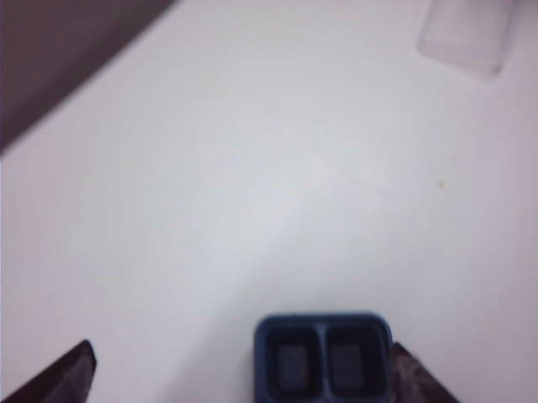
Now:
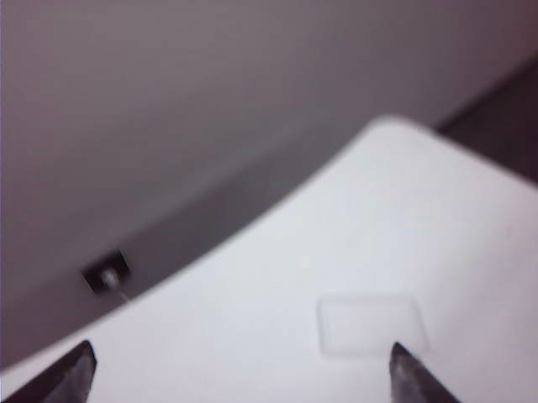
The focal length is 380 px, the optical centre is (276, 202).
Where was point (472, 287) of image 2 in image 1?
[492, 57]
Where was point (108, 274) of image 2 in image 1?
out of view
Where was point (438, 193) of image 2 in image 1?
out of view
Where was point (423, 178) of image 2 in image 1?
out of view
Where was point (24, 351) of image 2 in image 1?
out of view
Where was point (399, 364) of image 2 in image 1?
on the gripper
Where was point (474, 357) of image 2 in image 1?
[515, 144]
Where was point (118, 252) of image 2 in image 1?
out of view
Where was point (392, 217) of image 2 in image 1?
out of view
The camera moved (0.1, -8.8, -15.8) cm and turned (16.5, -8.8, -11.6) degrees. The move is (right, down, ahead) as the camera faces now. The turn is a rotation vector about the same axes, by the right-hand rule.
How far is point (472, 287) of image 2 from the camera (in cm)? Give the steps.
Same point in image 1: (492, 57)
Lens distortion: small
Without the rotation = (492, 57) rotated by (-16.5, 8.8, 11.6) degrees = (579, 217)
Parallax in x = 579 − 472 = 107 px
Pixels from centre = 579 − 276 = 303 px
Depth = (focal length × move right − pixels from centre × move ahead) / parallax = (380 × 0.1 − 303 × (-15.8)) / 107 = (38 − (-4787.4)) / 107 = 4825.4 / 107 = 45.1 cm
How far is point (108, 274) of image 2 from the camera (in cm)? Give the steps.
Same point in image 1: out of view, so can't triangulate
Estimated depth ≈ 85.4 cm
